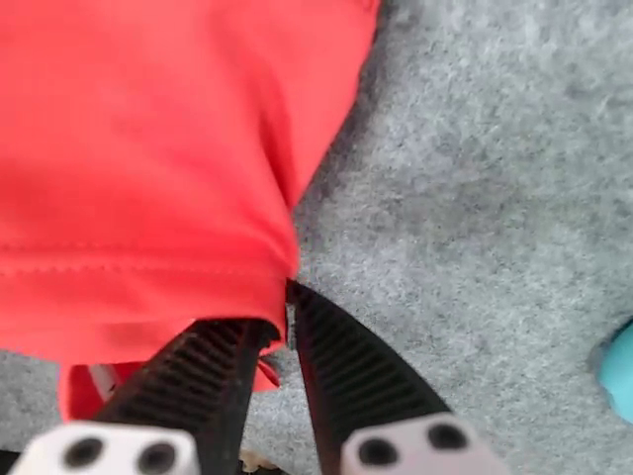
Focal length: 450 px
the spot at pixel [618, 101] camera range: 0.122 m
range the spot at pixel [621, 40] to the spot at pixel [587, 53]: 0.008 m
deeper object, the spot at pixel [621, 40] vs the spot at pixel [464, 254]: The spot at pixel [464, 254]
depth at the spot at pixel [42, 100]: 0.124 m
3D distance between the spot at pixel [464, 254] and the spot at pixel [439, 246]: 0.009 m
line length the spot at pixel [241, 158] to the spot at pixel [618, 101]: 0.104 m
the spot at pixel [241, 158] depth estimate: 0.120 m
